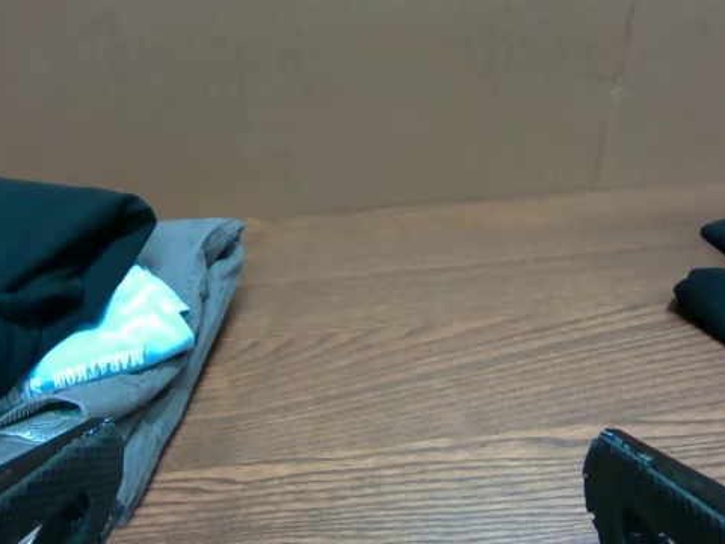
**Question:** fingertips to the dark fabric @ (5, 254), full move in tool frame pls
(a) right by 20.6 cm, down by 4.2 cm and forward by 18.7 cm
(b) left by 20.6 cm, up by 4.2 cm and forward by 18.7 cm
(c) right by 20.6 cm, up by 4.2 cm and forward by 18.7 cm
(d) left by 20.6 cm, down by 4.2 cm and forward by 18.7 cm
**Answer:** d

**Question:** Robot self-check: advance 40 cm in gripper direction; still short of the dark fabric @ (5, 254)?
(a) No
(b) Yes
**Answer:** a

